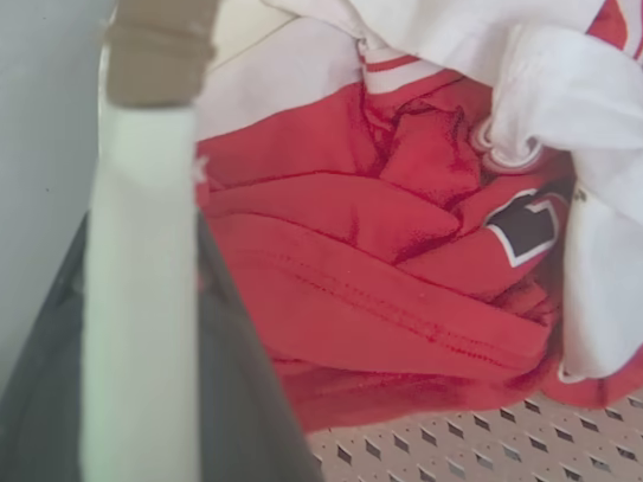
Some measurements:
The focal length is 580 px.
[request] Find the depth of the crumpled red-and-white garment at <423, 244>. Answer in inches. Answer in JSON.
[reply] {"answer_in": 9.2}
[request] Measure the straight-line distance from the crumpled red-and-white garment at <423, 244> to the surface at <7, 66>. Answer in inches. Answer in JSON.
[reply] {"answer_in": 6.8}
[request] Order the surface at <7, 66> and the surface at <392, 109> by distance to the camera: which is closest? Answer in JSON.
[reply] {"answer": "surface at <7, 66>"}
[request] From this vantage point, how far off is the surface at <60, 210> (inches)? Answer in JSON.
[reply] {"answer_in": 8.7}
